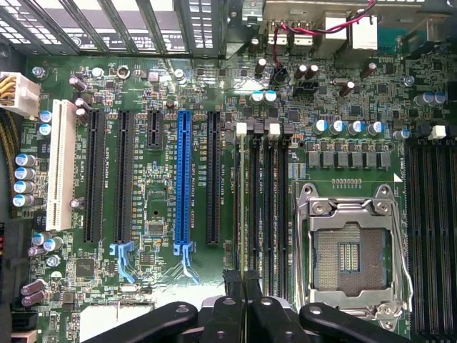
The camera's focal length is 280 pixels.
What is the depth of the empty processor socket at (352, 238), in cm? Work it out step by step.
Actual span: about 7.8 cm
Edges: (352, 197), (354, 310)
Span in the image = sqrt((354 - 352)^2 + (310 - 197)^2) = 113 px
Depth = focal length * actual span / span in the image = 280 * 7.8 / 113 = 19.3 cm
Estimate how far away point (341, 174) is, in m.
0.204
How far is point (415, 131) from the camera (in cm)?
20.5
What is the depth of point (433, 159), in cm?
20.3
